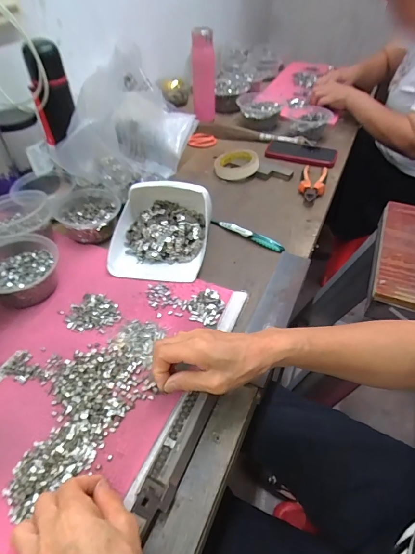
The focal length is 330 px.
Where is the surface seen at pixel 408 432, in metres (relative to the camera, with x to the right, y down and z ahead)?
(0.615, 0.476, 1.014)

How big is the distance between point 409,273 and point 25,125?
0.761 metres

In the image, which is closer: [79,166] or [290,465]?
[290,465]

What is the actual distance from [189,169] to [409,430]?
1005 millimetres

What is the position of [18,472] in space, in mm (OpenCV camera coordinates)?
(-189, 196, 331)

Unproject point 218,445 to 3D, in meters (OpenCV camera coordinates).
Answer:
(0.012, 0.184, 0.363)

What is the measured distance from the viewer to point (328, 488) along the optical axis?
465mm

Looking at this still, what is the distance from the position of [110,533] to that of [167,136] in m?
0.707

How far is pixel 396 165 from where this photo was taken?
1.056 meters

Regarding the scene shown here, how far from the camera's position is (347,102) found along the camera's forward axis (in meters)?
0.926

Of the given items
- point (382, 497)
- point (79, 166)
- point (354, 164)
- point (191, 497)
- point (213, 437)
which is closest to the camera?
point (191, 497)

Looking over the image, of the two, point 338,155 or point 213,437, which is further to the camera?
point 338,155

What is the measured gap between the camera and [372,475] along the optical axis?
0.446 metres

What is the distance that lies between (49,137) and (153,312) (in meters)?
0.450

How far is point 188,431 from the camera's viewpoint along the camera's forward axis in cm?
35.7

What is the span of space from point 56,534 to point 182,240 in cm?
40.9

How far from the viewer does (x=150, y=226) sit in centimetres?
56.3

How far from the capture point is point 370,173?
110.3 centimetres

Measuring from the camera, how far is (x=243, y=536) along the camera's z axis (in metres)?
0.469

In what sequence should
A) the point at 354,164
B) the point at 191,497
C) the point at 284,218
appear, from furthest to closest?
the point at 354,164
the point at 284,218
the point at 191,497

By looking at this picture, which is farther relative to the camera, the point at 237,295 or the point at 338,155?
the point at 338,155

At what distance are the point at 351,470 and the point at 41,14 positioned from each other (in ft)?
3.241

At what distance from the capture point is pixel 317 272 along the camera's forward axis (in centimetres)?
148.8
